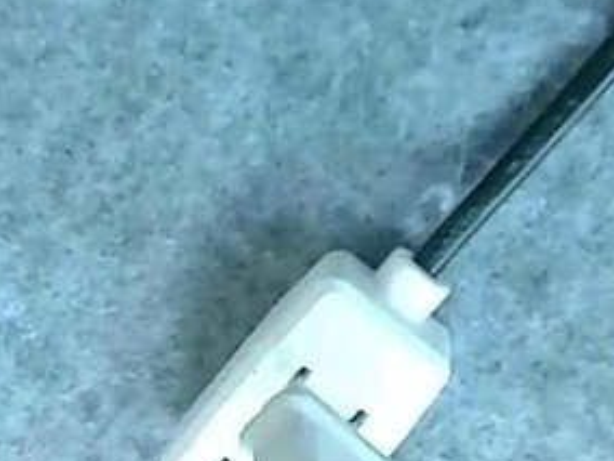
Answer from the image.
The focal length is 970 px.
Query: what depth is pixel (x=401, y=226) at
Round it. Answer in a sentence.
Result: Pixel (x=401, y=226) appears at a camera distance of 17cm.
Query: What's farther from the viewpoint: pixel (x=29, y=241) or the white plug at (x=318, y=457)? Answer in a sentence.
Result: Out of pixel (x=29, y=241) and the white plug at (x=318, y=457), the one further from the camera is pixel (x=29, y=241).
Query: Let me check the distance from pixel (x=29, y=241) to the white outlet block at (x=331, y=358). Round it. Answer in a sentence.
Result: Pixel (x=29, y=241) and the white outlet block at (x=331, y=358) sit about 6cm from each other.
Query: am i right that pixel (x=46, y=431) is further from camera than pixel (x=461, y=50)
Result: Yes
